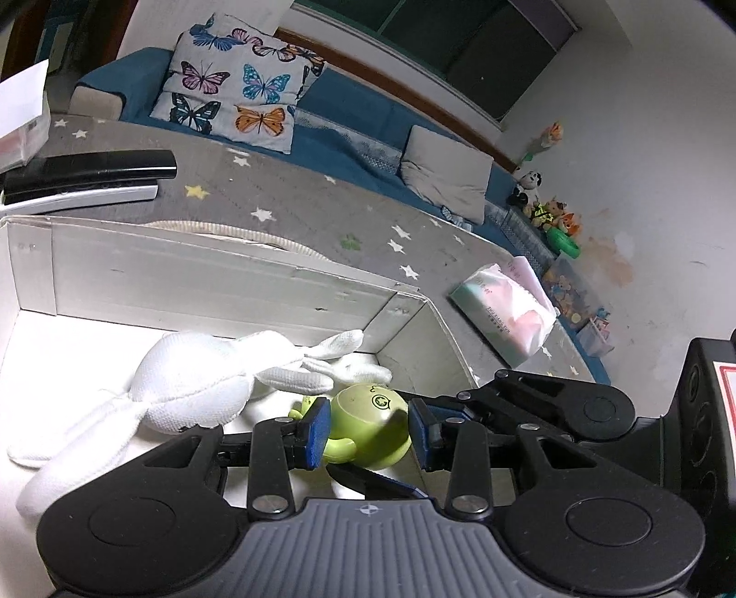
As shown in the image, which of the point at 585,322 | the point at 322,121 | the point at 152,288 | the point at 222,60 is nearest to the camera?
the point at 152,288

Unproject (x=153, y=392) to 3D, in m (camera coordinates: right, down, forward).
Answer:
(-0.094, 0.030, 0.125)

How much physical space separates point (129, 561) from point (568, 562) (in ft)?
0.244

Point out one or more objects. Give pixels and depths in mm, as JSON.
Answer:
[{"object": "pastel tissue pack", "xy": [506, 308], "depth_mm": 374}, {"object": "grey star-printed table cover", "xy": [294, 202], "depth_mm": 372}]

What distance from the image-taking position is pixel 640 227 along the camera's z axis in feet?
5.230

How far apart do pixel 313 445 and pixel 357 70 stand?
221.4 centimetres

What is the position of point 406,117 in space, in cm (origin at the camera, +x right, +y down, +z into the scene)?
(19.9, -115.5, 166.4)

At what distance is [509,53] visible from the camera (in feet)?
6.571

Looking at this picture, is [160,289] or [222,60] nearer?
[160,289]

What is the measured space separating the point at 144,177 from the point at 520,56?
315.7cm

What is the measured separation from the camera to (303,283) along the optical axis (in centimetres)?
19.8

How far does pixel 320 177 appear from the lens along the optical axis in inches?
17.83

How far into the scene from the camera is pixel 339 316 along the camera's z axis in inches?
8.98

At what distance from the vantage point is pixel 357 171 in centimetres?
150.0

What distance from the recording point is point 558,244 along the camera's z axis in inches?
74.20

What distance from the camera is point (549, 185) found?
84.60 inches

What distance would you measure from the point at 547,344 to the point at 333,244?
38.7 centimetres
